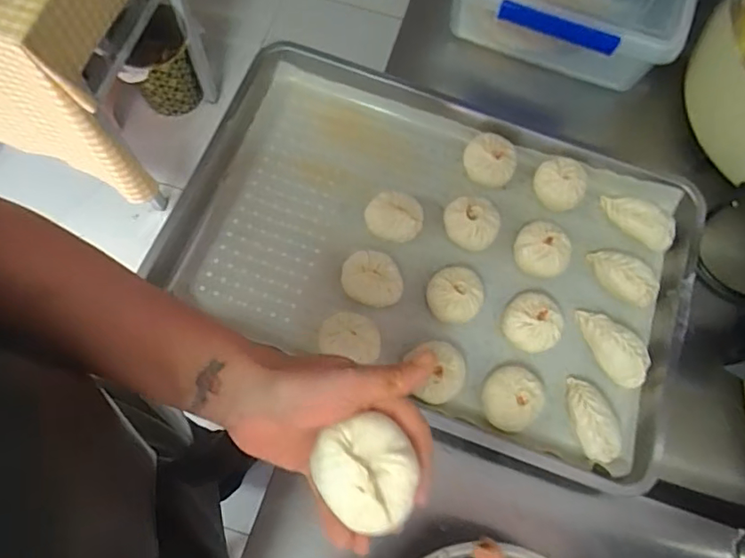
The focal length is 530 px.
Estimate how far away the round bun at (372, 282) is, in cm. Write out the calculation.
Endpoints: (340, 279), (403, 280)
Physical size ≈ 7.3 cm
Apparent size = sqrt((403 - 340)^2 + (280 - 279)^2) = 63 px
Distance = focal length * physical size / apparent size = 530 * 7.3 / 63 = 61.4 cm
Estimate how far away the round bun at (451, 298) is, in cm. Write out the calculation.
Endpoints: (425, 294), (484, 295)
Physical size ≈ 6.9 cm
Apparent size = sqrt((484 - 425)^2 + (295 - 294)^2) = 59 px
Distance = focal length * physical size / apparent size = 530 * 6.9 / 59 = 62.0 cm
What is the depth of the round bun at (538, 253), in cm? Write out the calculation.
Endpoints: (513, 249), (571, 249)
Physical size ≈ 7.0 cm
Apparent size = 571 - 513 = 58 px
Distance = focal length * physical size / apparent size = 530 * 7.0 / 58 = 64.0 cm
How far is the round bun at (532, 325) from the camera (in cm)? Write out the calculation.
Endpoints: (500, 323), (564, 323)
Physical size ≈ 7.2 cm
Apparent size = 564 - 500 = 64 px
Distance = focal length * physical size / apparent size = 530 * 7.2 / 64 = 59.6 cm
